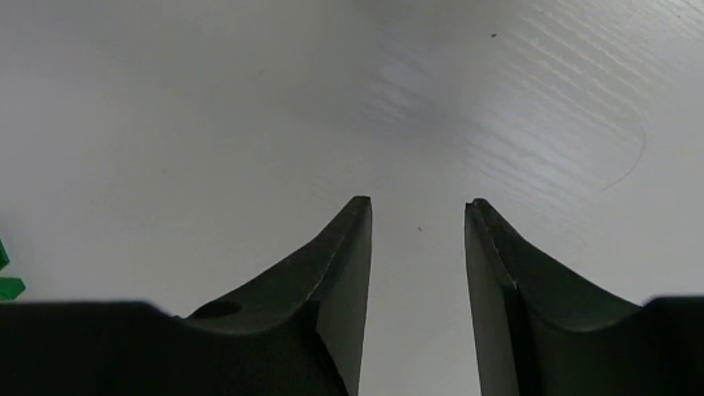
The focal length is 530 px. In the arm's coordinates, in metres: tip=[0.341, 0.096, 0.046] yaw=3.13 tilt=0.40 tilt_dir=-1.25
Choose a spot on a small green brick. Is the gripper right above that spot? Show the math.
Small green brick: pixel (3, 288)
Going straight down, the gripper lands at: (440, 111)
Gap right in the image ≈ -0.238 m
Gap up in the image ≈ -0.119 m
Image right, in the arm's axes = (cos(yaw), sin(yaw)) = (cos(3.13), sin(3.13)) = (-1.000, 0.012)
Image up, in the arm's axes = (-sin(yaw), cos(yaw)) = (-0.012, -1.000)
Move = gap right * image right + gap up * image up = -0.238 * (-1.000, 0.012) + (-0.119) * (-0.012, -1.000) = (0.239, 0.116) m
New position = tip + move = (0.341, 0.096) + (0.239, 0.116) = (0.580, 0.212) m
Distance to move = sqrt(0.239^2 + 0.116^2) = 0.266 m
Lined up (within 0.02 m)? 0.266 >= 0.02, so no
